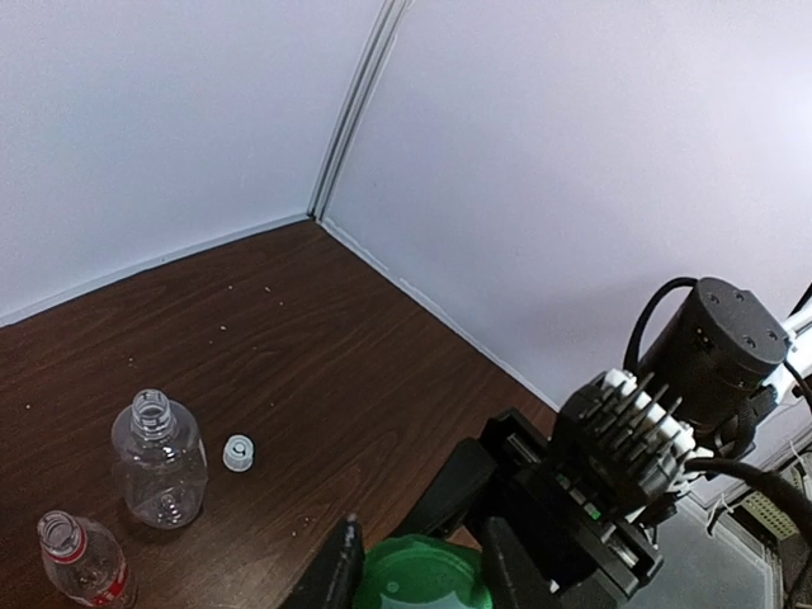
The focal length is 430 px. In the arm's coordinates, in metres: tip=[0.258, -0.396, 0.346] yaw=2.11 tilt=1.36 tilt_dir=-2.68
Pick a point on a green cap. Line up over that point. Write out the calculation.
Green cap: at (412, 571)
Going straight down, the gripper lands at: (421, 538)
Error right in the picture ≈ -0.005 m
Error up in the picture ≈ -0.012 m
Picture right, in the arm's axes = (cos(yaw), sin(yaw)) = (cos(2.11), sin(2.11)) = (-0.513, 0.858)
Picture up, in the arm's axes = (-sin(yaw), cos(yaw)) = (-0.858, -0.513)
Move = error right × picture right + error up × picture up = -0.005 × (-0.513, 0.858) + (-0.012) × (-0.858, -0.513) = (0.013, 0.002) m
Goal = tip + move = (0.258, -0.396) + (0.013, 0.002) = (0.271, -0.394) m
Length of the move = √(0.013² + 0.002²) = 0.013 m
Lined up to begin with (within 0.02 m)? 0.013 < 0.02, so yes
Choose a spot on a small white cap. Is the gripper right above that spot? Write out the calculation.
Small white cap: at (237, 453)
Going straight down, the gripper lands at: (421, 538)
Error right in the picture ≈ -0.080 m
Error up in the picture ≈ 0.189 m
Picture right, in the arm's axes = (cos(yaw), sin(yaw)) = (cos(2.11), sin(2.11)) = (-0.513, 0.858)
Picture up, in the arm's axes = (-sin(yaw), cos(yaw)) = (-0.858, -0.513)
Move = error right × picture right + error up × picture up = -0.080 × (-0.513, 0.858) + 0.189 × (-0.858, -0.513) = (-0.121, -0.166) m
Goal = tip + move = (0.258, -0.396) + (-0.121, -0.166) = (0.137, -0.562) m
Length of the move = √((-0.121)² + (-0.166)²) = 0.205 m
Lined up (within 0.02 m)? 0.205 ≥ 0.02, so no
